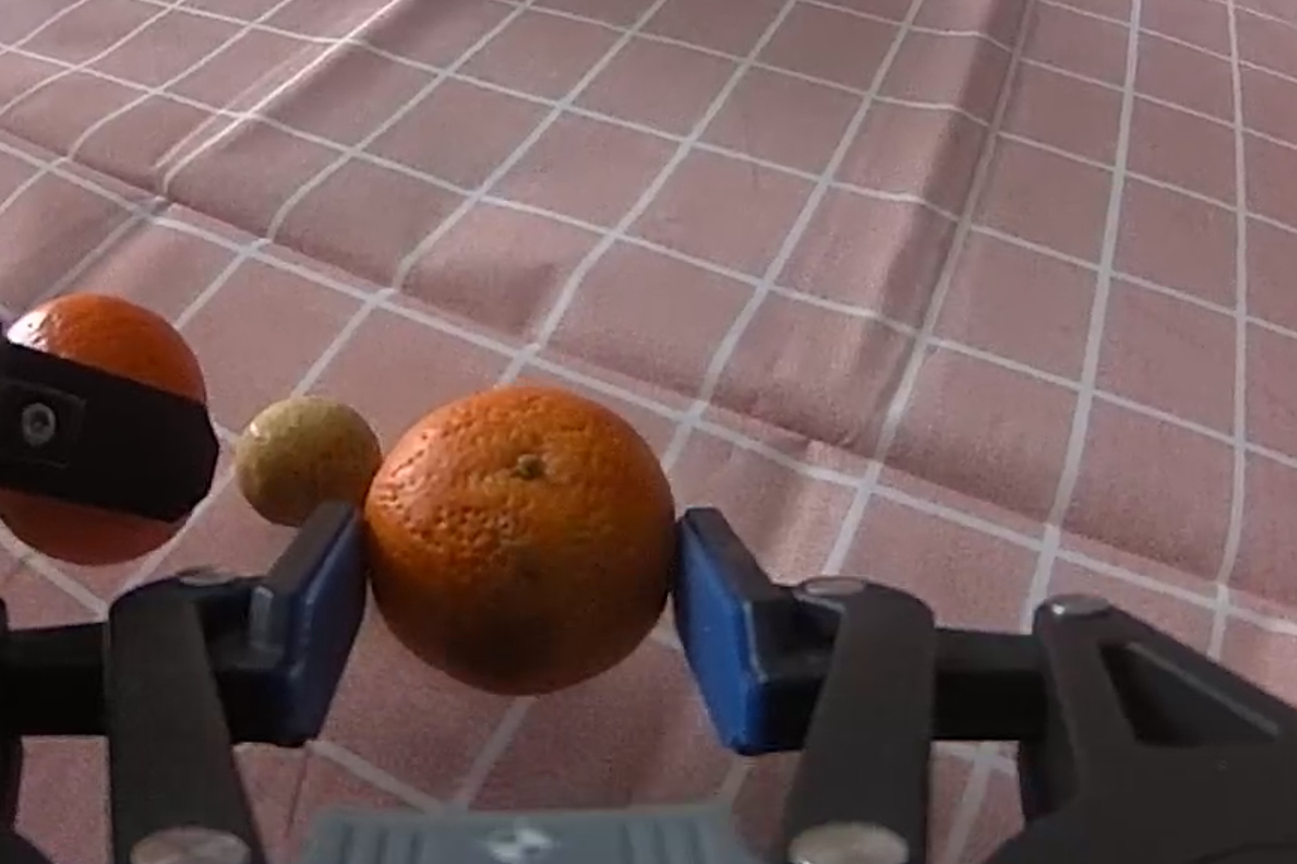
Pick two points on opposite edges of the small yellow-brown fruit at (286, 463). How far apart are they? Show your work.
Physical size ≈ 2.8 cm
Edges: (235, 481), (375, 433)
Size in pixels = √((375 − 235)² + (481 − 433)²) = 148 px
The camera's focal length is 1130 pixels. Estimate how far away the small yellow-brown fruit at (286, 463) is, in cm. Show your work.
Distance from the camera = focal length × physical size ÷ size in pixels = 1130 × 2.8 ÷ 148 = 21.4 cm
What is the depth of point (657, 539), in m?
0.128
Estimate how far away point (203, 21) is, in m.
0.365
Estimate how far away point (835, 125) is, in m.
0.303
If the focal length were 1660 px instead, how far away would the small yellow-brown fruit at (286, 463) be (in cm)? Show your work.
Distance from the camera = focal length × physical size ÷ size in pixels = 1660 × 2.8 ÷ 148 = 31.4 cm
